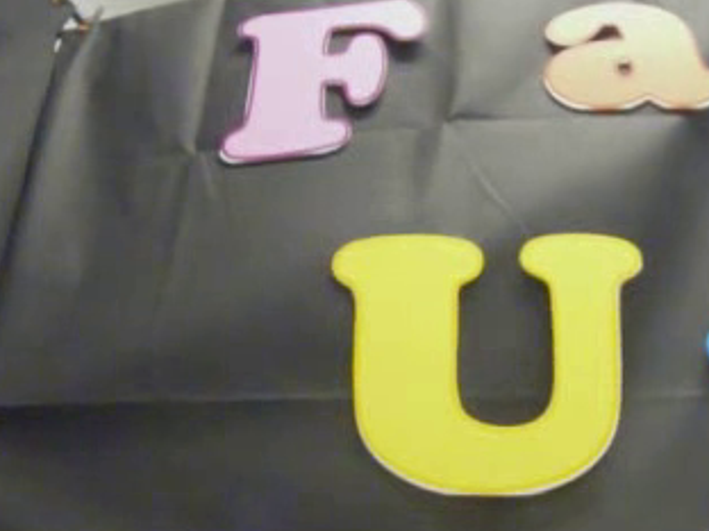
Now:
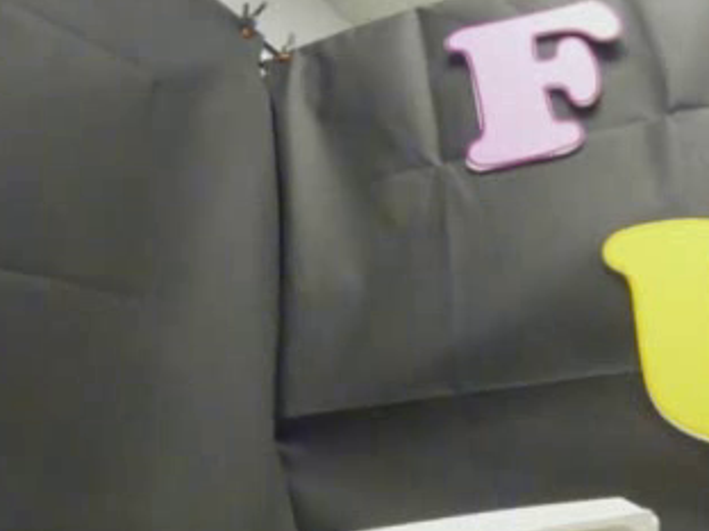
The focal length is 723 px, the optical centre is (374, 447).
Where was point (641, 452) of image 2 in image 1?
[345, 489]
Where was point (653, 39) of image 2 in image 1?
[457, 44]
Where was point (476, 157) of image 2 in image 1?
[230, 148]
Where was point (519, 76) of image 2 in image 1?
[302, 68]
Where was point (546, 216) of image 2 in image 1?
[287, 218]
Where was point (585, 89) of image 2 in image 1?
[365, 88]
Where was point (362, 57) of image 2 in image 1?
[153, 35]
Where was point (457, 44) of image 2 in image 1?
[251, 30]
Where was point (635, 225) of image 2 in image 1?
[375, 237]
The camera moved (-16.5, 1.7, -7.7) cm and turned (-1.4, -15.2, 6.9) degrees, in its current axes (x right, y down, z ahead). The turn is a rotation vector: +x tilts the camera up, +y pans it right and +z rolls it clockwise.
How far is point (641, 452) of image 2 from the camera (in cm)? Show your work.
Match in image 1: (345, 489)
Lens distortion: too large to triangulate
Depth ≈ 87.2 cm
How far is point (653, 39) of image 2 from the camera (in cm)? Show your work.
Match in image 1: (457, 44)
Lens distortion: too large to triangulate
Depth ≈ 90.0 cm
